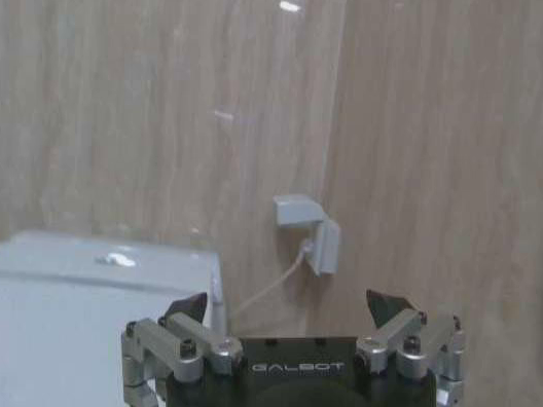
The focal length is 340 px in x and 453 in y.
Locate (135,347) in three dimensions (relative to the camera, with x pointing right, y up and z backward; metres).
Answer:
(-0.066, -0.052, -0.160)

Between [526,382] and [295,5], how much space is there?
0.802m

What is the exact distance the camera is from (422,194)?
521 millimetres

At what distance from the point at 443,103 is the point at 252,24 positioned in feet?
1.760

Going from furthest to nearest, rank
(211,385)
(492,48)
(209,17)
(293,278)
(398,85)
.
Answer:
(293,278) → (209,17) → (398,85) → (492,48) → (211,385)

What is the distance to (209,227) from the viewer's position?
85.7 centimetres

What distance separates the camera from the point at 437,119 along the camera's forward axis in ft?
1.659

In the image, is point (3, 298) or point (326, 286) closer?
point (3, 298)

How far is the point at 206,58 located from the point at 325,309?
56.0 cm

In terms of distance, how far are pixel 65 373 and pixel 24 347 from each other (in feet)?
0.218

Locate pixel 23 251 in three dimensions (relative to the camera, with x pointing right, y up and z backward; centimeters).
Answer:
(-43.5, -6.3, -57.7)

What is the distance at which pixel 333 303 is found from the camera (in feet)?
2.590

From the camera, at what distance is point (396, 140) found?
60.7 centimetres

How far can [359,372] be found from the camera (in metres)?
0.135

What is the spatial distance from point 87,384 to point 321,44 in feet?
2.609

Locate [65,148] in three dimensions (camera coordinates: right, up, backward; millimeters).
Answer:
(-488, 98, -780)

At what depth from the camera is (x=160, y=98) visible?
811 millimetres

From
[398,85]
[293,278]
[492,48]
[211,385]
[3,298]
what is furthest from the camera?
[293,278]

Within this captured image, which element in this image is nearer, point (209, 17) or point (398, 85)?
point (398, 85)

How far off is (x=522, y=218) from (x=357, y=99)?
479 mm

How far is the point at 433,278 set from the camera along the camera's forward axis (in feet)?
1.567

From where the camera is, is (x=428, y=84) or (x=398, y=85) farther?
(x=398, y=85)

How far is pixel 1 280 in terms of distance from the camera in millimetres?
505
